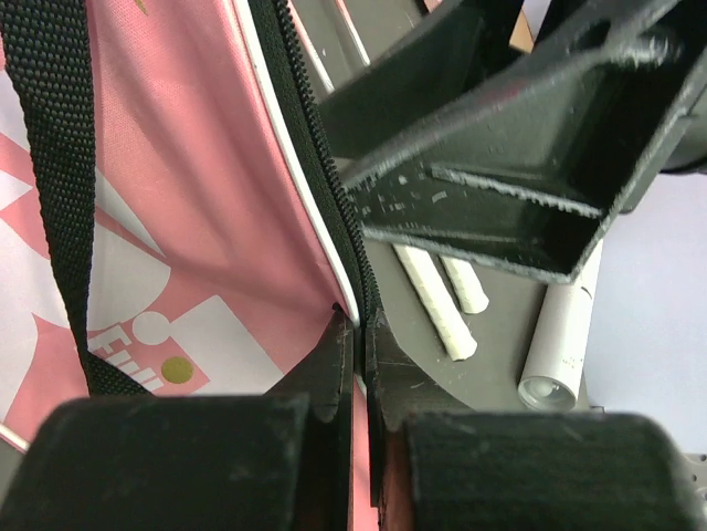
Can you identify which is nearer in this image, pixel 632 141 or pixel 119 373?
pixel 632 141

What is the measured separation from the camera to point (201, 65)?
0.112 metres

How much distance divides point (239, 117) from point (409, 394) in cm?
8.3

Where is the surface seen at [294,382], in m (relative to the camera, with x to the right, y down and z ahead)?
(-0.013, 0.023, 0.087)

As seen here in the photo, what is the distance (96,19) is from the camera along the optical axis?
114 millimetres

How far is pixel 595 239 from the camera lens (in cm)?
11.9

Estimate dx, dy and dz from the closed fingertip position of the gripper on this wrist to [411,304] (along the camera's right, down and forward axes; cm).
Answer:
(4.7, 1.6, 24.4)

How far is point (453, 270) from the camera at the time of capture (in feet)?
1.388

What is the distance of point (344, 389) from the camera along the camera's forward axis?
0.273 feet

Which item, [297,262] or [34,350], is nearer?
[297,262]

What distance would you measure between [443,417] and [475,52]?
16.1 cm

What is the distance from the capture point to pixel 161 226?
14.8 centimetres

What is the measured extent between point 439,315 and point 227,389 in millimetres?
254

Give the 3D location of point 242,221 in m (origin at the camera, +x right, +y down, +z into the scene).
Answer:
(-0.037, -0.014, 0.137)

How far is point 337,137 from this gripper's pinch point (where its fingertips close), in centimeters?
7.1

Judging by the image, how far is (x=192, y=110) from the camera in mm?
120

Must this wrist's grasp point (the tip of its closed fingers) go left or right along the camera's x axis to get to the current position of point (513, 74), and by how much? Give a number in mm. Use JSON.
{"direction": "right", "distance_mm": 37}

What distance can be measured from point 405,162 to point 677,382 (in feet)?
2.696

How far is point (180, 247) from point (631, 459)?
0.148 metres

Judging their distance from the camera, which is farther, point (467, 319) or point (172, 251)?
point (467, 319)

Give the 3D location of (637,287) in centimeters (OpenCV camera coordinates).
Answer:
(48.9, 3.6, 74.9)

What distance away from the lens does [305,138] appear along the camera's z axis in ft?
0.343

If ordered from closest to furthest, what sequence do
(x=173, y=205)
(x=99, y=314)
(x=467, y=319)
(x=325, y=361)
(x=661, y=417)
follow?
1. (x=325, y=361)
2. (x=173, y=205)
3. (x=99, y=314)
4. (x=467, y=319)
5. (x=661, y=417)

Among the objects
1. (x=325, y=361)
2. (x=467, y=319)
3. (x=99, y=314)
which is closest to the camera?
(x=325, y=361)

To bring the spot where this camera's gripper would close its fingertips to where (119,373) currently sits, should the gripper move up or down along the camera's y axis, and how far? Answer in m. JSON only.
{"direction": "down", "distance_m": 0.025}

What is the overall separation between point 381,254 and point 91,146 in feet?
0.867

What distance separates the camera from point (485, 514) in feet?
0.093
